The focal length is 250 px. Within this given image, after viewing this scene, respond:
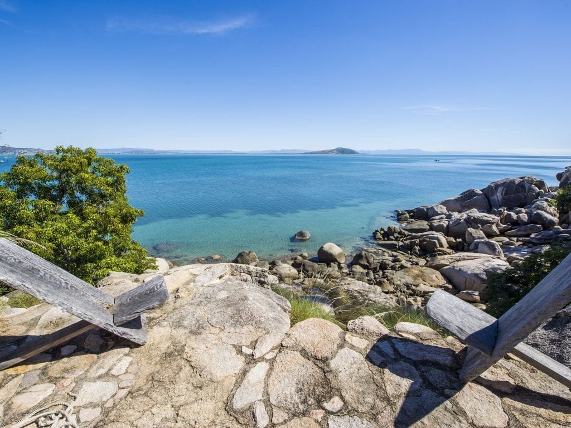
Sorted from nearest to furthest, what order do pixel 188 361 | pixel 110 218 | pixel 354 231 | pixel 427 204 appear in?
1. pixel 188 361
2. pixel 110 218
3. pixel 354 231
4. pixel 427 204

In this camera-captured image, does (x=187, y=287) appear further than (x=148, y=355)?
Yes

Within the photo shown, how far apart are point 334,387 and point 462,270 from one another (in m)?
10.6

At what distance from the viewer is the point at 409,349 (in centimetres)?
310

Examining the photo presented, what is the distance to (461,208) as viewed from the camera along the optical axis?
24516 millimetres

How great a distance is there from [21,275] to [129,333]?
1159 millimetres

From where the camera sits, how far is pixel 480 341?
2316mm

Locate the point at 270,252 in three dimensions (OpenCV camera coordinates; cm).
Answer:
(-91, 234, 1555)

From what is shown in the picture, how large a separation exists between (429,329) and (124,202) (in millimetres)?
9325

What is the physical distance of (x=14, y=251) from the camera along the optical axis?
242 centimetres

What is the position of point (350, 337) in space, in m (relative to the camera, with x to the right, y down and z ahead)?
(0.85, 1.61, 3.30)

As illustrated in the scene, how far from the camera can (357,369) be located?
2.79 m

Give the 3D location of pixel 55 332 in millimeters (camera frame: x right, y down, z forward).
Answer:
(-2466, 1276, 2719)

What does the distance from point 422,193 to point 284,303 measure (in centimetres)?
4058

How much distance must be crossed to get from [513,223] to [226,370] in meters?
22.1

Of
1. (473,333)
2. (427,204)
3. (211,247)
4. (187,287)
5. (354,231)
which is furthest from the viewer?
(427,204)

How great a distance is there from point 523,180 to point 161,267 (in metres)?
30.7

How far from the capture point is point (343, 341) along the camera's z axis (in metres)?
3.22

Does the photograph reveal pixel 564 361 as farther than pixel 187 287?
No

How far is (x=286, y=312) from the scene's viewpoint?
3965 mm

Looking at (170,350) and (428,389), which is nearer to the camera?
(428,389)

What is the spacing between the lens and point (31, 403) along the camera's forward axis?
7.55 feet

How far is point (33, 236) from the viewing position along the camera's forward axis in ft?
20.9
